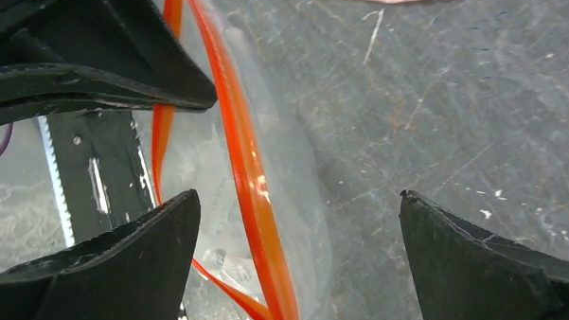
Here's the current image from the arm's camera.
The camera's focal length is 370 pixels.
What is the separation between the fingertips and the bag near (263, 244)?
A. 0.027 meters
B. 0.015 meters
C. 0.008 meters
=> A
